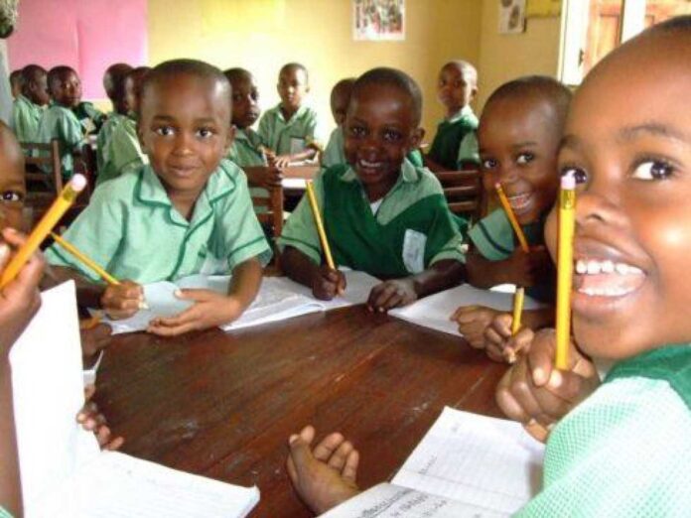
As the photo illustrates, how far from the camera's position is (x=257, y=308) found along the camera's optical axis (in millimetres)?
1216

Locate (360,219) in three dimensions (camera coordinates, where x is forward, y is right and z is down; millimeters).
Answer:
(1669, 37, -94)

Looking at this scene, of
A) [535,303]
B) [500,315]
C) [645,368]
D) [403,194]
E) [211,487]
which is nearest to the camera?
[645,368]

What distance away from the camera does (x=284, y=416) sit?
81 centimetres

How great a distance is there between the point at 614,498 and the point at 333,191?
138 cm

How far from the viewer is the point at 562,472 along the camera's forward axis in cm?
45

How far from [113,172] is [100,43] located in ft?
8.45

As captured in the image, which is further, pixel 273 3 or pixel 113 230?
pixel 273 3

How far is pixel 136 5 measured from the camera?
17.4 ft

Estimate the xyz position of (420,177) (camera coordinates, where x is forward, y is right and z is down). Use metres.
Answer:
(1.70, 0.18, -0.20)

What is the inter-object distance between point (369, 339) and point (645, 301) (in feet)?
2.03

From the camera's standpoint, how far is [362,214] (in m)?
1.67

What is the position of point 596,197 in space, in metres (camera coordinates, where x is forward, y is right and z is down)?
(0.50, 0.18, -0.04)

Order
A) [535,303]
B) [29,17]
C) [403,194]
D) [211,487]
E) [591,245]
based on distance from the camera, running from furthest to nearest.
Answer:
[29,17] > [403,194] > [535,303] > [211,487] > [591,245]

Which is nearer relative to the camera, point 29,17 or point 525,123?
point 525,123

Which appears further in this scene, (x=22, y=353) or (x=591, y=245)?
(x=22, y=353)

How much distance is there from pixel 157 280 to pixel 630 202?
1.09 metres

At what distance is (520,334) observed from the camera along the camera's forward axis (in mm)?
920

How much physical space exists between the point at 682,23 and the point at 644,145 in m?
0.11

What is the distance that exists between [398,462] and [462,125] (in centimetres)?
323

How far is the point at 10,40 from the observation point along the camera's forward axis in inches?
204

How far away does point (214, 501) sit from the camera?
2.05 ft

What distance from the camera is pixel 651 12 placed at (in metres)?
3.62
